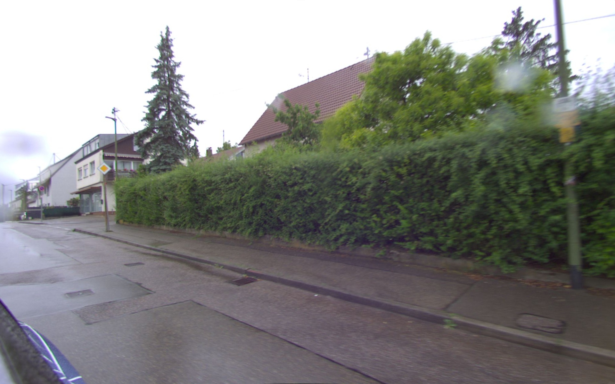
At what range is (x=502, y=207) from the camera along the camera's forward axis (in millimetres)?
5051

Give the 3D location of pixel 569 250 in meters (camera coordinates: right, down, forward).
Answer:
(3.89, 0.84, 4.65)

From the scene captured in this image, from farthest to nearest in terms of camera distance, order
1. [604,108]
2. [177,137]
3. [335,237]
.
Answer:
1. [177,137]
2. [335,237]
3. [604,108]

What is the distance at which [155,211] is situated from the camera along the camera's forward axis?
46.3 feet

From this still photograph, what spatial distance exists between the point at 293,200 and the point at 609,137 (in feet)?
19.3

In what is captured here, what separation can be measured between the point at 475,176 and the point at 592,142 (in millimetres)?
1511

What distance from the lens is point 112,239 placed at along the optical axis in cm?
1232

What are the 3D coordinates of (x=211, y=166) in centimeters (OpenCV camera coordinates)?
(-307, -79, 1080)

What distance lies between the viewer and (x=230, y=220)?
1008cm

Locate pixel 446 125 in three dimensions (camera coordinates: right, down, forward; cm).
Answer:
(303, -134, 673)

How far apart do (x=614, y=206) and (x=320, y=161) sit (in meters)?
5.03

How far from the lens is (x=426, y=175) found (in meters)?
5.83

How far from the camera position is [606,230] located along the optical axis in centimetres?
447

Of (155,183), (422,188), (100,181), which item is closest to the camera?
(422,188)

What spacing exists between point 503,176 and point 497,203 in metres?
0.57

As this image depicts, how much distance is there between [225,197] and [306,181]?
11.5 ft

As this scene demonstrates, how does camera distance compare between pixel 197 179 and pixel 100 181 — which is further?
pixel 100 181

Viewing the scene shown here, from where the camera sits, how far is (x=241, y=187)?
9.27m

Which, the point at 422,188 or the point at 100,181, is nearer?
the point at 422,188

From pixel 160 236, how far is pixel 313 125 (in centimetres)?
716

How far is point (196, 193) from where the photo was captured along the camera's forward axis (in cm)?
1144

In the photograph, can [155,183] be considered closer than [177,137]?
Yes

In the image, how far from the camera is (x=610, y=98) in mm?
4301
